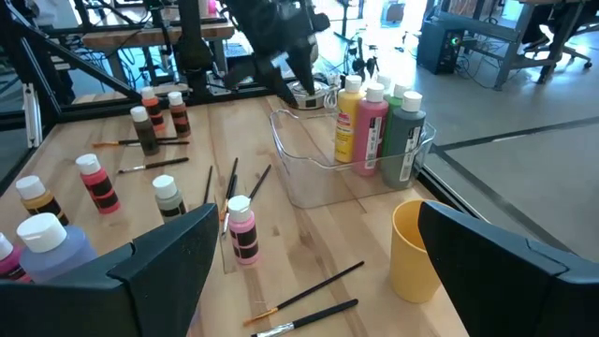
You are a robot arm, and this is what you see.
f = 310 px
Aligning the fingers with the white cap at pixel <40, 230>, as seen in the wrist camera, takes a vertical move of 3 in down.
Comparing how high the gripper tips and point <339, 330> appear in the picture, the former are higher.
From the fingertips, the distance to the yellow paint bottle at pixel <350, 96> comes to 17 in.
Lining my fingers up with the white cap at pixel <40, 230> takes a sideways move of 9 in to the left.
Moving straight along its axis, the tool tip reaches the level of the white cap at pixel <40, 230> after 5 in.
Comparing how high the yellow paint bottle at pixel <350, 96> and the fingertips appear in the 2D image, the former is higher.
